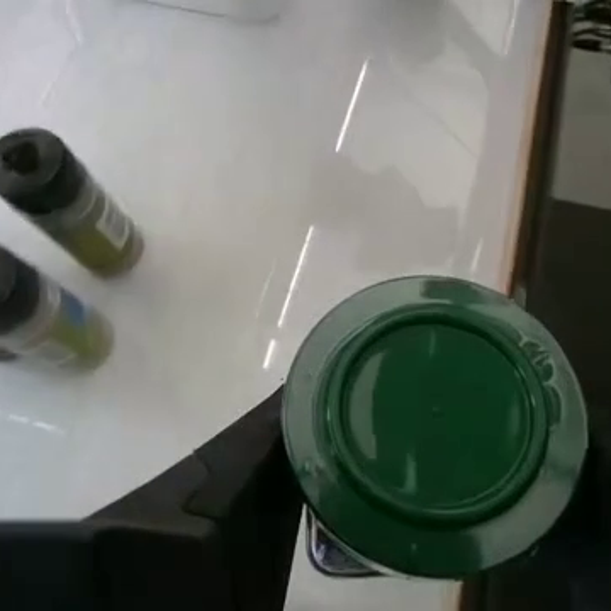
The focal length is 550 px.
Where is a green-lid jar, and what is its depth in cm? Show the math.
Position in the image: (435, 421)
Opposite edges: (401, 278), (469, 574)
Size in pixels = √((469 - 401)² + (574 - 278)²) = 304 px
Actual size ≈ 4.5 cm
Distance = focal length · actual size / size in pixels = 550 · 4.5 / 304 = 8.1 cm
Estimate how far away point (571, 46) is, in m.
0.451
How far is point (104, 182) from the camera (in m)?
0.409
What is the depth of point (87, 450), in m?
0.342
